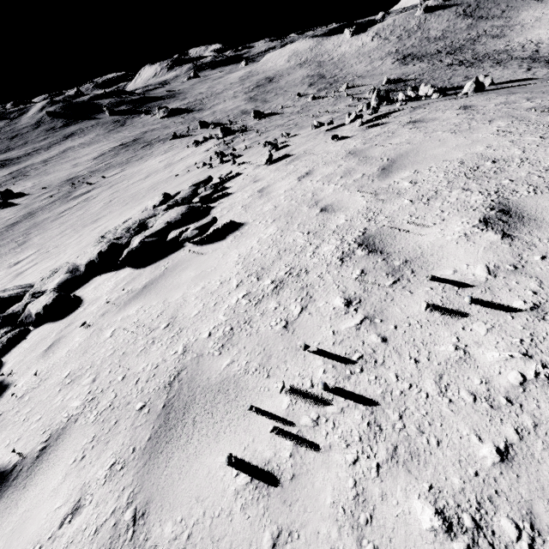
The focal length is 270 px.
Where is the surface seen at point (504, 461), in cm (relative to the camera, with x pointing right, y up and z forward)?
(88, -71, 105)

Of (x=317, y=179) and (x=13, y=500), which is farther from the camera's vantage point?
(x=317, y=179)

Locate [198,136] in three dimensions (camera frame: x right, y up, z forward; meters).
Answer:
(-11.49, 20.85, 41.56)

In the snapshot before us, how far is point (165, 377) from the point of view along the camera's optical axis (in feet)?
7.25

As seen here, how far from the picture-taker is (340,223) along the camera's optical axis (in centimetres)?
335

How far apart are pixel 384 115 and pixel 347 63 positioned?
262 feet

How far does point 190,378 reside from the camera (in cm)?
209

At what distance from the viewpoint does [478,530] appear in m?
0.93

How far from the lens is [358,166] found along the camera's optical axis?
500 cm

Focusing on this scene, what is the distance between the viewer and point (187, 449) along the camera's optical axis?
1.60 m

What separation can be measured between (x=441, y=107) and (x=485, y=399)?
849cm

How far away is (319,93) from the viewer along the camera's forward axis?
50688 millimetres

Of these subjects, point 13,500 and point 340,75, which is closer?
point 13,500

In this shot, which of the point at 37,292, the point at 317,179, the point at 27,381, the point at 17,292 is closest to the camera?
the point at 27,381

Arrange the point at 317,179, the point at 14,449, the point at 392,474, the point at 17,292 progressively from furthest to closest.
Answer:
1. the point at 17,292
2. the point at 317,179
3. the point at 14,449
4. the point at 392,474

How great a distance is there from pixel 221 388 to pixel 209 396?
0.09 m

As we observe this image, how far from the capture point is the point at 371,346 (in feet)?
5.60

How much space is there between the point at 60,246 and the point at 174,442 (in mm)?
16666

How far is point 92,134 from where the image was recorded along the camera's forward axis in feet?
243

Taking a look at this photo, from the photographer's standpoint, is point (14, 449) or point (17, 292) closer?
point (14, 449)

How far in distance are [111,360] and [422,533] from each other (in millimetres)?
2779

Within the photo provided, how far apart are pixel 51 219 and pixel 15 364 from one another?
23915mm

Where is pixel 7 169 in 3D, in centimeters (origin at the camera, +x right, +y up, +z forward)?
(-5427, 2134, 5575)
